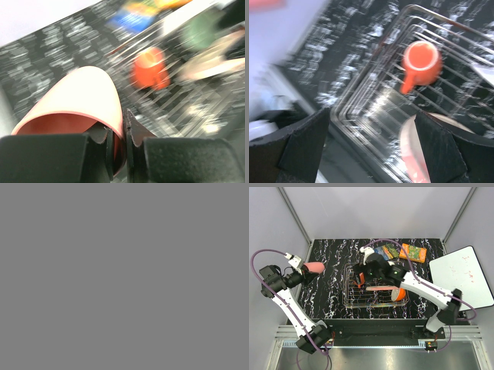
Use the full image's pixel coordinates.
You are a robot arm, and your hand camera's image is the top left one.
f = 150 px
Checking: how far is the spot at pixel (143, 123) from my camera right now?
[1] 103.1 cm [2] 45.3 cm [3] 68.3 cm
[2]
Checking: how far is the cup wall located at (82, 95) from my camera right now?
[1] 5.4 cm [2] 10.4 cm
[2]
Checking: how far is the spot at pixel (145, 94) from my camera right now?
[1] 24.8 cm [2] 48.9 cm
[2]
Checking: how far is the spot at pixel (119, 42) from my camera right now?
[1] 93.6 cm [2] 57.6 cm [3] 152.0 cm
[2]
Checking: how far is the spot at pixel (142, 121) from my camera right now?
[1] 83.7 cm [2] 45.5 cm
[2]
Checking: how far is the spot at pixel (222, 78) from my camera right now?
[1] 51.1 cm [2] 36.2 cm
[1]
